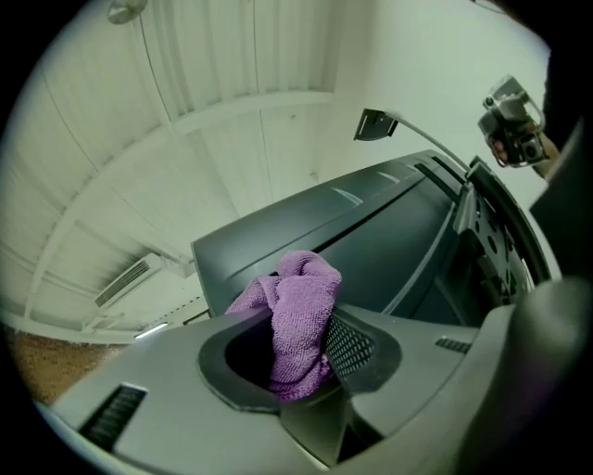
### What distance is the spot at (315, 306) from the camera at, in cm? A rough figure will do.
Roughly 9 cm

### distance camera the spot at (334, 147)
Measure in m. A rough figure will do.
Roughly 1.42 m

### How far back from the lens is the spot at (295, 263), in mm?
Roughly 110 mm

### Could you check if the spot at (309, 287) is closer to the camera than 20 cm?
Yes

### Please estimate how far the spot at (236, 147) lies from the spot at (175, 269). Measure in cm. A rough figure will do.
Roughly 171 cm

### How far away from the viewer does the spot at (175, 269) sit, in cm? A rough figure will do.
Roughly 151 cm

